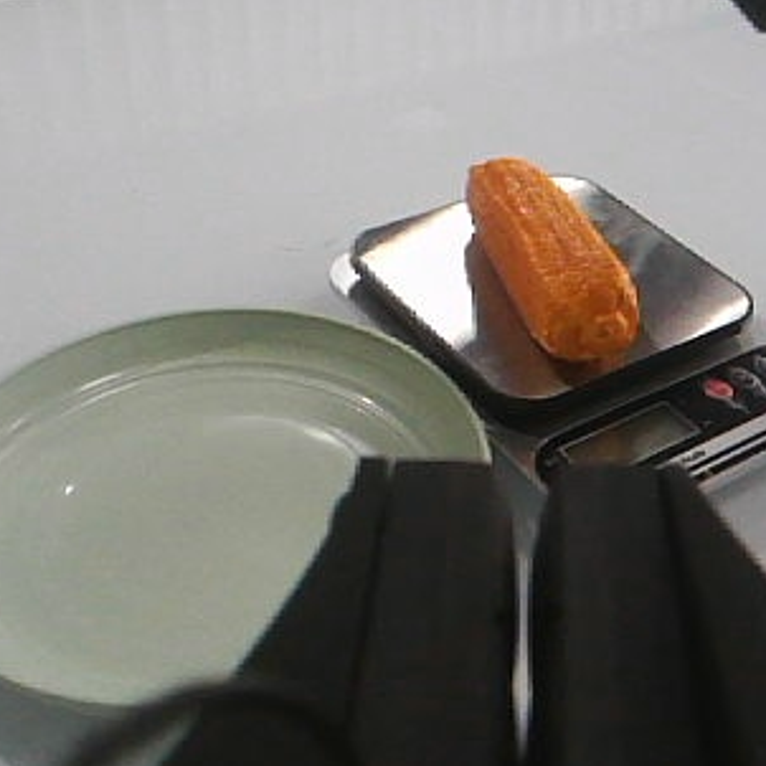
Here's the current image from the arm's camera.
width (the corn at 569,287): 4 cm
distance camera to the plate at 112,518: 45 cm
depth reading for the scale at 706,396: 50 cm
